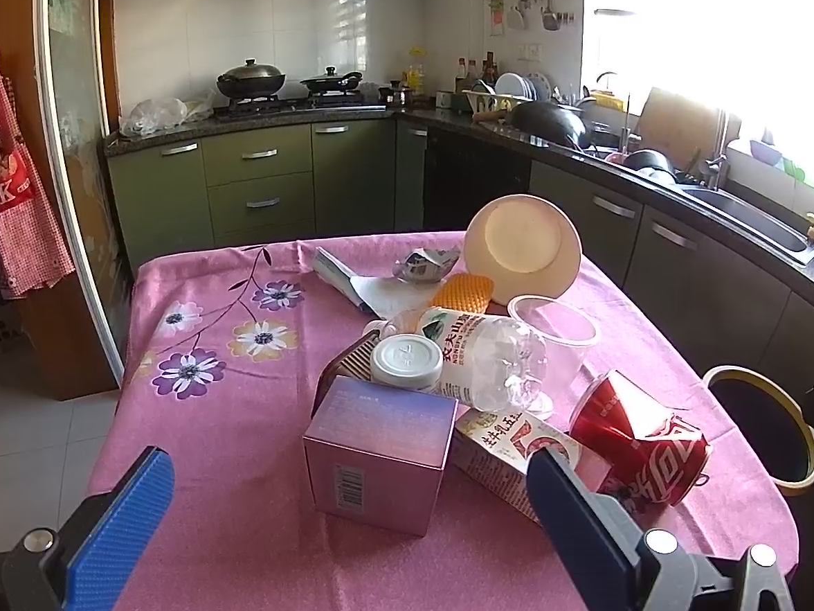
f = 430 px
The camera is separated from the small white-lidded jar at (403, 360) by 26.4 cm.
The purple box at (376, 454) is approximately 7.5 cm in width.
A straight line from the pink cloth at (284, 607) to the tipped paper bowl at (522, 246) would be 43.7 cm long.
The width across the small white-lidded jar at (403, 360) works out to 4.5 cm.
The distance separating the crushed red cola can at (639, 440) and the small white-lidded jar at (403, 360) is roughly 17.2 cm.
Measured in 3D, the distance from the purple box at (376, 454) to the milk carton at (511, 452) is 10.5 cm.
